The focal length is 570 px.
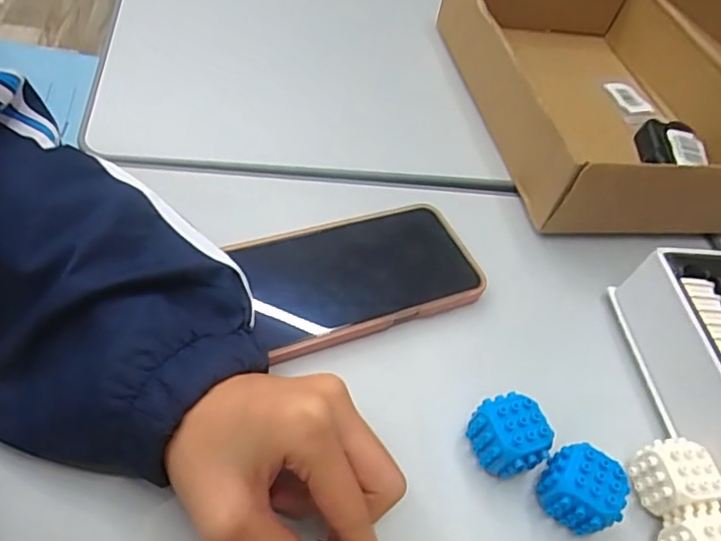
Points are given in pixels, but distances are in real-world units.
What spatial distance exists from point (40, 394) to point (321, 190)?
239mm

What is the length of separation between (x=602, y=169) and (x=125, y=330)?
307mm

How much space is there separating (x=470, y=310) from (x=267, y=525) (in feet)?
0.648

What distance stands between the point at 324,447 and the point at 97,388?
108 mm

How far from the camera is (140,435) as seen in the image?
24.3 centimetres

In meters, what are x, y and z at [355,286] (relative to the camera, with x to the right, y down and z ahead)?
(-0.003, 0.010, 0.352)

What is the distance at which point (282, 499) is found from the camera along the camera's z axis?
0.259 metres

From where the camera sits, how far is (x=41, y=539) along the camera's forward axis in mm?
248

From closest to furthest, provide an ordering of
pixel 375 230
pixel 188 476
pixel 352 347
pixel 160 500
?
pixel 188 476 → pixel 160 500 → pixel 352 347 → pixel 375 230

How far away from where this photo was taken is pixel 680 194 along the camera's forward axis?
0.414 m

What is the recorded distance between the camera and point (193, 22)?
1.107 metres

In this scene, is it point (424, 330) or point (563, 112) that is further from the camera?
point (563, 112)

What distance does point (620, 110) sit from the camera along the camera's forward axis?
554mm

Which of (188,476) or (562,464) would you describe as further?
(562,464)

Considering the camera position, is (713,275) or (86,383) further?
(713,275)

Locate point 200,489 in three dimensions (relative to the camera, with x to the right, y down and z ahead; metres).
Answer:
(-0.065, 0.088, 0.227)

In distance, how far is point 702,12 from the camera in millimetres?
638

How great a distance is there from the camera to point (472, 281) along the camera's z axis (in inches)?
14.77

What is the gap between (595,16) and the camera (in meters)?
0.624

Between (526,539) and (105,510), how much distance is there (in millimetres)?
206

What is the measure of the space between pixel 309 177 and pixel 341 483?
0.819 feet

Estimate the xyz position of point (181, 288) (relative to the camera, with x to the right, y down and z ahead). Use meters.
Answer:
(-0.092, 0.010, 0.290)

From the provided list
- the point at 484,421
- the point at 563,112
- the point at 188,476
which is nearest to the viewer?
the point at 188,476
